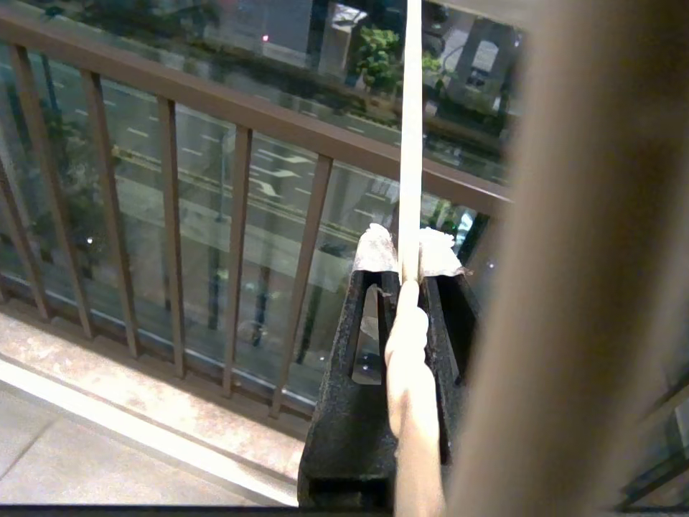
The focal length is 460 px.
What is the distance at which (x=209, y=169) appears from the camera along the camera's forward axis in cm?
76.9

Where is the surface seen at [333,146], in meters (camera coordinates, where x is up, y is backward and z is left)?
(0.135, -0.573, 0.014)

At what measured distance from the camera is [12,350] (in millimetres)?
1245

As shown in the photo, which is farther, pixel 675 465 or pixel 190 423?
pixel 190 423

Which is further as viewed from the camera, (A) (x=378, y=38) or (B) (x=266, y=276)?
(B) (x=266, y=276)

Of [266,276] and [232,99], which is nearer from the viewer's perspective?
[232,99]

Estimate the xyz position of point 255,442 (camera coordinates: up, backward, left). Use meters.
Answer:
(-0.446, -1.134, 0.216)

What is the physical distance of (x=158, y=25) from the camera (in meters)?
0.64

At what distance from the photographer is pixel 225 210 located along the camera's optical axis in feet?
2.68

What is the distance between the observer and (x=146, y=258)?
989 mm

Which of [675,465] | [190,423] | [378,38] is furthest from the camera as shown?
[190,423]

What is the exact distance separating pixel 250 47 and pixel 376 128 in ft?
0.65

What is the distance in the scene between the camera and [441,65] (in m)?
0.56

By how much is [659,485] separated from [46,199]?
4.397 feet

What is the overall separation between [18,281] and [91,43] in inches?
33.95

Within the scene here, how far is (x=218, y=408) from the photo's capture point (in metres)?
1.18

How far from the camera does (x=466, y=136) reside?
0.61 metres

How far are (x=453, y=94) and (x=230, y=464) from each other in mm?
1087

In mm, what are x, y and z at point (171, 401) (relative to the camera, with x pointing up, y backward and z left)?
(-357, -1181, 431)

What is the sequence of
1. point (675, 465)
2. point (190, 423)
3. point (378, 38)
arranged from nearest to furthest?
1. point (378, 38)
2. point (675, 465)
3. point (190, 423)

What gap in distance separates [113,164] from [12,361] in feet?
2.43

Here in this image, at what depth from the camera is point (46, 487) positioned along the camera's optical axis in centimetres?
127.1

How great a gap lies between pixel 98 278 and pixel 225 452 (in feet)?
1.66
